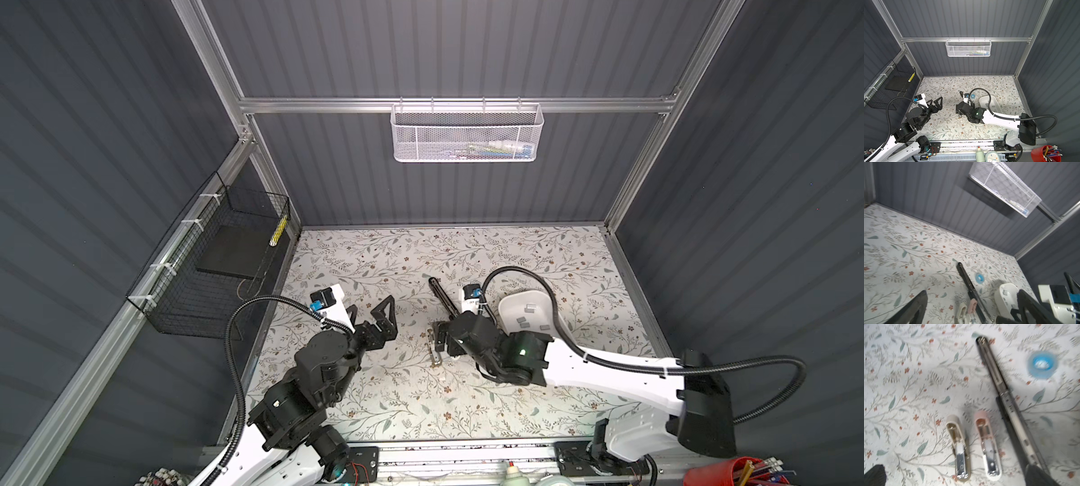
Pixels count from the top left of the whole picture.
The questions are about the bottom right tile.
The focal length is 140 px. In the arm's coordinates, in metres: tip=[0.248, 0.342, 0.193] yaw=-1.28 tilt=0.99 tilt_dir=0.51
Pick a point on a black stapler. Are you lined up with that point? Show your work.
Black stapler: at (994, 370)
Going straight down, the gripper lands at: (986, 471)
Error right in the image: about 0.036 m
Error up in the image: about 0.169 m
Image right, in the arm's axes = (cos(yaw), sin(yaw)) = (cos(-1.28), sin(-1.28)) = (0.287, -0.958)
Image up, in the arm's axes = (-sin(yaw), cos(yaw)) = (0.958, 0.287)
Move = error right * image right + error up * image up = 0.036 * (0.287, -0.958) + 0.169 * (0.958, 0.287) = (0.172, 0.014) m
New position = tip + move = (0.248, 0.342) + (0.172, 0.014) = (0.420, 0.356) m
Length of the move = sqrt(0.172^2 + 0.014^2) = 0.173 m
Lined up (within 0.02 m)? 0.173 >= 0.02, so no
